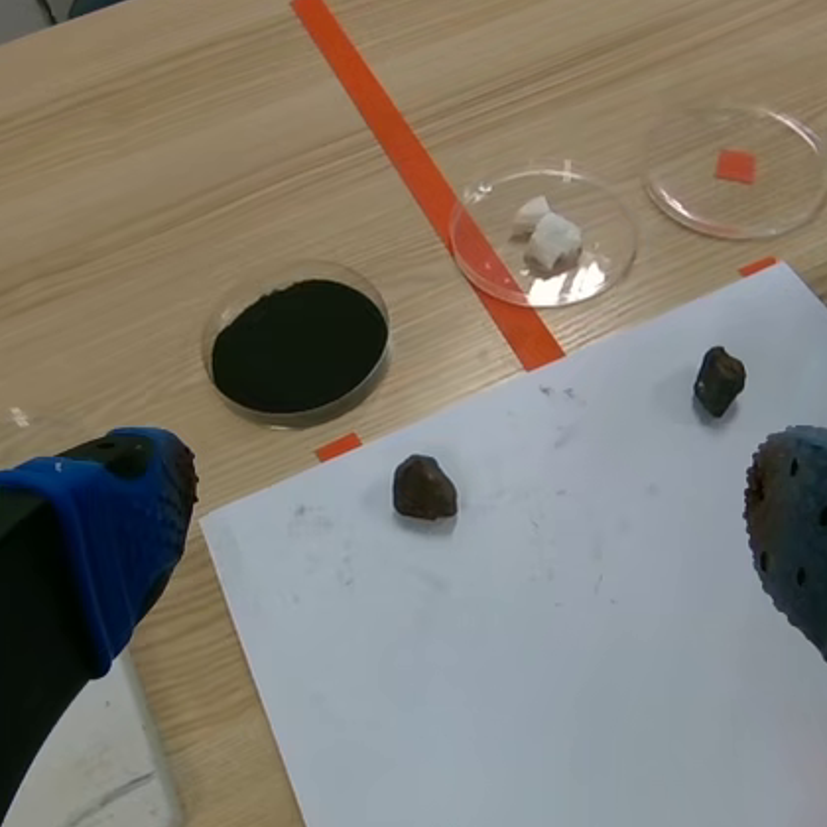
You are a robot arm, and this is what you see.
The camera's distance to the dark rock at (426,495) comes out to 12 inches.
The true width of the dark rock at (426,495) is 1 inch.
